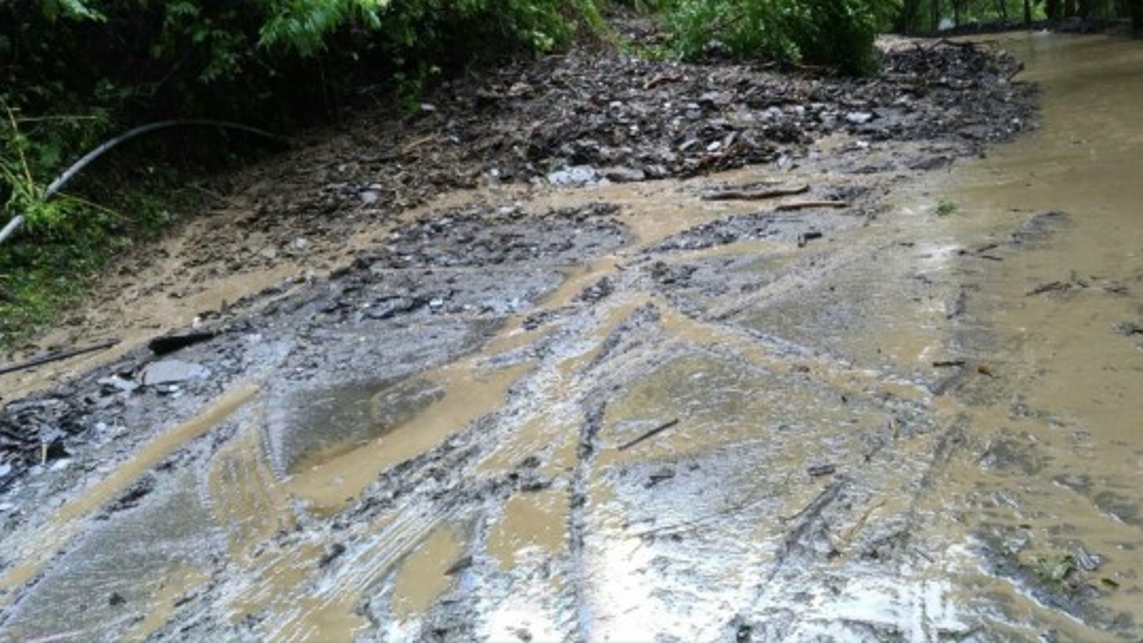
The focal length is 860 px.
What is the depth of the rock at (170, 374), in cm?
442.2
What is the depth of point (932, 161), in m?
7.254
